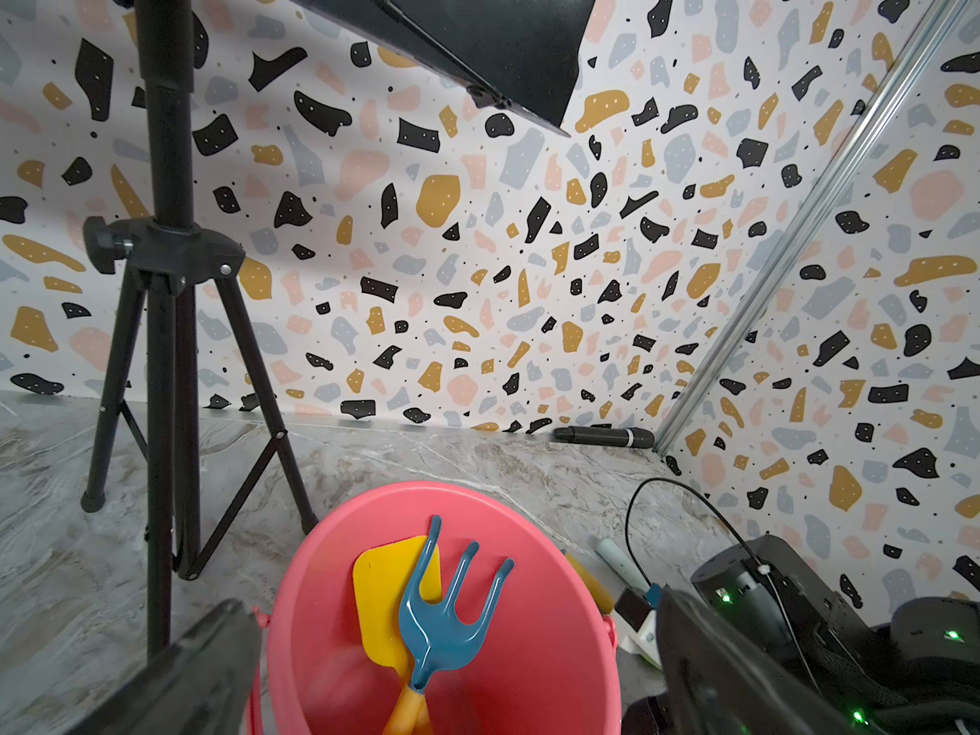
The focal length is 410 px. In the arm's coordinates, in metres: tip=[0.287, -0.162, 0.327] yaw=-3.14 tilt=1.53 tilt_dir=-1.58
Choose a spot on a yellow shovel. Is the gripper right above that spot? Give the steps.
Yellow shovel: pixel (384, 568)
Spot straight below the gripper: below the image
Error right in the image ≈ 0.004 m
Error up in the image ≈ 0.158 m
Image right, in the arm's axes = (cos(yaw), sin(yaw)) = (cos(-3.14), sin(-3.14)) = (-1.000, -0.002)
Image up, in the arm's axes = (-sin(yaw), cos(yaw)) = (0.002, -1.000)
Move = error right * image right + error up * image up = 0.004 * (-1.000, -0.002) + 0.158 * (0.002, -1.000) = (-0.004, -0.158) m
Goal = tip + move = (0.287, -0.162) + (-0.004, -0.158) = (0.283, -0.320) m
Length of the move = sqrt((-0.004)^2 + (-0.158)^2) = 0.158 m
Lined up (within 0.02 m)? 0.158 >= 0.02, so no
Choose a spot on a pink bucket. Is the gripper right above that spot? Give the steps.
Pink bucket: pixel (539, 682)
Spot straight below the gripper: below the image
Error right in the image ≈ 0.133 m
Error up in the image ≈ 0.107 m
Image right, in the arm's axes = (cos(yaw), sin(yaw)) = (cos(-3.14), sin(-3.14)) = (-1.000, -0.002)
Image up, in the arm's axes = (-sin(yaw), cos(yaw)) = (0.002, -1.000)
Move = error right * image right + error up * image up = 0.133 * (-1.000, -0.002) + 0.107 * (0.002, -1.000) = (-0.133, -0.107) m
Goal = tip + move = (0.287, -0.162) + (-0.133, -0.107) = (0.154, -0.269) m
Length of the move = sqrt((-0.133)^2 + (-0.107)^2) = 0.171 m
Lined up (within 0.02 m)? 0.171 >= 0.02, so no
